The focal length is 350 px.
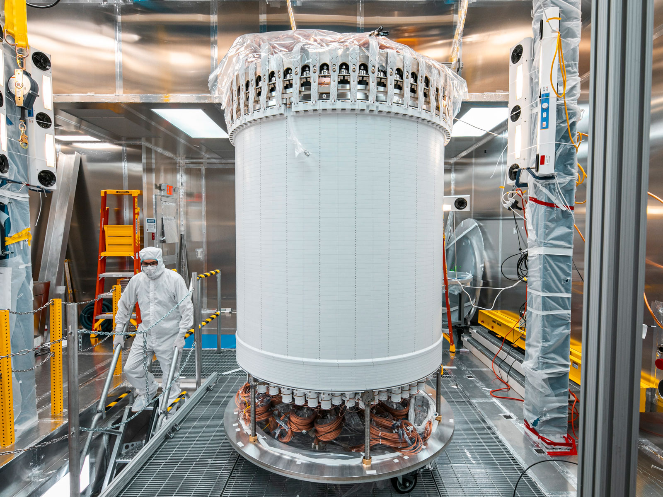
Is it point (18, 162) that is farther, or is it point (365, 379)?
point (18, 162)

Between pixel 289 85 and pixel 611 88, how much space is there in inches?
73.1

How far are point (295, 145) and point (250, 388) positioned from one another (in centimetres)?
193

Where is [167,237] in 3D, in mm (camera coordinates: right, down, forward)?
(-3372, -234, 7172)

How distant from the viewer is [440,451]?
2648 mm

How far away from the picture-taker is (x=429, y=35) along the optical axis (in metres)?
5.28

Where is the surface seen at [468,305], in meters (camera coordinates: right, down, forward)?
(2.75, 1.13, 7.01)

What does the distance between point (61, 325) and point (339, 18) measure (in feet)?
18.2

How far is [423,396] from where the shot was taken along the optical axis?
134 inches

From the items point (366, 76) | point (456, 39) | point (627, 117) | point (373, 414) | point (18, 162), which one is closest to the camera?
point (627, 117)

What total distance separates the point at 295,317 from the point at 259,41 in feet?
6.96

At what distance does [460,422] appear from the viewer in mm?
3592

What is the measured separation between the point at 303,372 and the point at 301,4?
5.30m

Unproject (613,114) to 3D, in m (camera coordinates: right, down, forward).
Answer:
(1.27, -0.60, 1.57)

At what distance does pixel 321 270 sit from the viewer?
2449mm

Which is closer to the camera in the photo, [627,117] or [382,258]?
[627,117]

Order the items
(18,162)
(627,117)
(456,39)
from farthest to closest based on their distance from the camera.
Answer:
(456,39) > (18,162) > (627,117)

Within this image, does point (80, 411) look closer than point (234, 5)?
Yes

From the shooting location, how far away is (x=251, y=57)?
2.62m

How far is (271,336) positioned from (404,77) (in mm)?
2105

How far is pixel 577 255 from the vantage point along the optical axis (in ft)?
14.7

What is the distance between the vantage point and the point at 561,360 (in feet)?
10.9

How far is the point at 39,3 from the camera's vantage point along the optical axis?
543 cm
